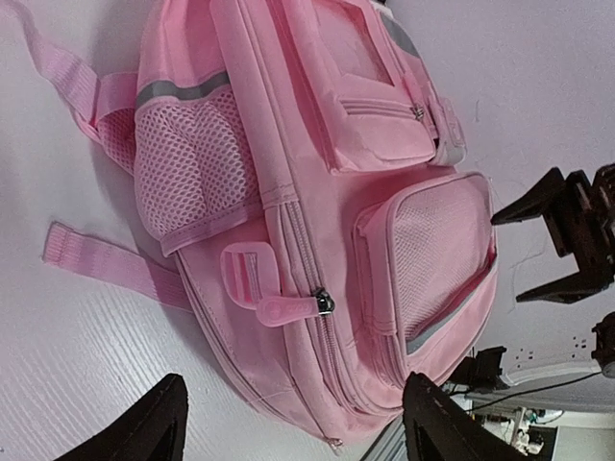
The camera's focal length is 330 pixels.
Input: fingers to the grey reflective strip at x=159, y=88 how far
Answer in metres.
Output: Approximately 0.148 metres
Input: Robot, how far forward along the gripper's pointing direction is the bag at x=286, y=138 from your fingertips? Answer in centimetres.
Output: Approximately 8.7 centimetres
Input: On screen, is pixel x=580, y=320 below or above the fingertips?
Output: Above
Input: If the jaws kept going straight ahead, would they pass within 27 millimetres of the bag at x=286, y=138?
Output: Nope
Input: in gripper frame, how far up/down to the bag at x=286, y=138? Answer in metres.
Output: Up: 0.059 metres
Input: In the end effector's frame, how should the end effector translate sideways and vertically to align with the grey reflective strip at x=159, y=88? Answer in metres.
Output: Left: 0.071 metres, then up: 0.086 metres
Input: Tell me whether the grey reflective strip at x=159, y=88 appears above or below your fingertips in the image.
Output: Above
